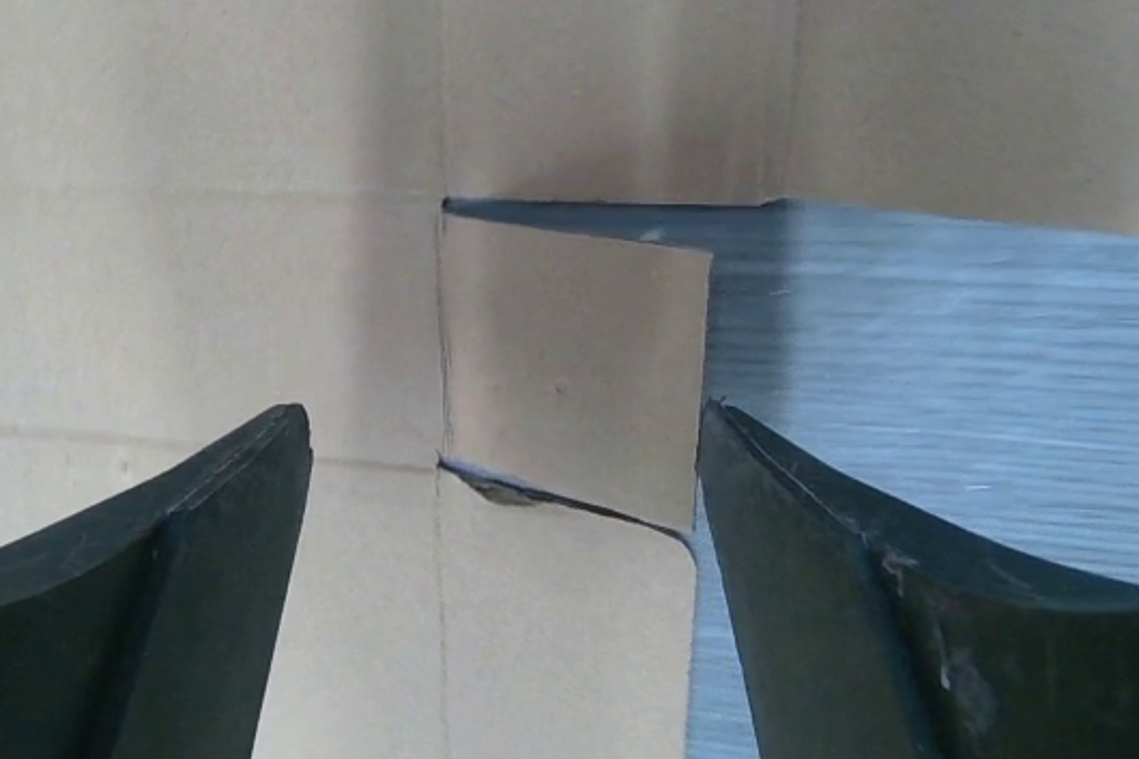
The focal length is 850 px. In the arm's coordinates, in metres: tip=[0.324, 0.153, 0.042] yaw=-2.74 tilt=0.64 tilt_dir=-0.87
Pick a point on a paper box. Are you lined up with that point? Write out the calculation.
Paper box: at (179, 54)
Where the gripper would land if lowered straight down: (528, 366)
Offset right in the image ≈ -0.073 m
Offset up in the image ≈ 0.064 m
Image right, in the arm's axes = (cos(yaw), sin(yaw)) = (cos(-2.74), sin(-2.74)) = (-0.920, -0.391)
Image up, in the arm's axes = (-sin(yaw), cos(yaw)) = (0.391, -0.920)
Move = offset right × image right + offset up × image up = -0.073 × (-0.920, -0.391) + 0.064 × (0.391, -0.920) = (0.092, -0.030) m
Target = tip + move = (0.324, 0.153) + (0.092, -0.030) = (0.416, 0.123) m
Length of the move = √(0.092² + (-0.030)²) = 0.097 m
Lined up (within 0.02 m)? 0.097 ≥ 0.02, so no
